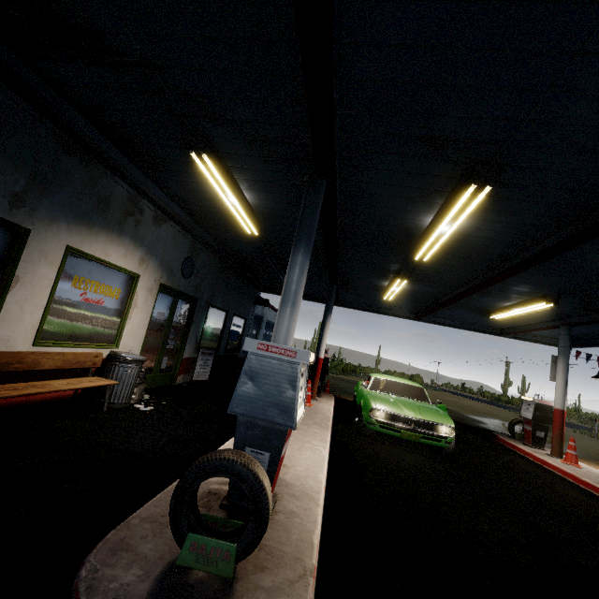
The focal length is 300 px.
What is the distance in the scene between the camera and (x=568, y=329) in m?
9.17

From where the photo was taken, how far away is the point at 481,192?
12.8 ft

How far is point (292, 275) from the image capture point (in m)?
3.91

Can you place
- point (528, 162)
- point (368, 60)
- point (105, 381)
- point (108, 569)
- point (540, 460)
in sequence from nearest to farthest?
1. point (108, 569)
2. point (368, 60)
3. point (528, 162)
4. point (105, 381)
5. point (540, 460)

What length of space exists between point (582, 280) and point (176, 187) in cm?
851

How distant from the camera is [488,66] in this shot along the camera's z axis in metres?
2.48

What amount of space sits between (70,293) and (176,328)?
350 centimetres

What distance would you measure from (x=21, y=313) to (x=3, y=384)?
989 mm

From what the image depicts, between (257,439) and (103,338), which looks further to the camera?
(103,338)

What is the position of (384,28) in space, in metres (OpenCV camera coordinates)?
(0.67, -2.13, 2.36)

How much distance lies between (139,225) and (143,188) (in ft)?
2.54

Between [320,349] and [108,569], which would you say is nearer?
[108,569]

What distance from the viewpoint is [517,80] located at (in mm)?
2537

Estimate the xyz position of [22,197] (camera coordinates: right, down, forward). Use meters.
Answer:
(-3.61, -1.34, 3.91)

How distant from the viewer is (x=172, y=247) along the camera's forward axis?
7.25 meters

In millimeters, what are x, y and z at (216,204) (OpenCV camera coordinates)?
(-1748, -2005, 6320)

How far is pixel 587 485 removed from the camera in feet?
22.1

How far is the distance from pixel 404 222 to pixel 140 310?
5.72 meters

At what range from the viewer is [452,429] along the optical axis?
6.37m

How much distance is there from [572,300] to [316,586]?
29.0ft

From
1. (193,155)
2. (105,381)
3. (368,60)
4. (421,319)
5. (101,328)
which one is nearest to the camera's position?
(368,60)

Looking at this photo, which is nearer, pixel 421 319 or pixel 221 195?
pixel 221 195

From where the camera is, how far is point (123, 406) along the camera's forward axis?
5.54m
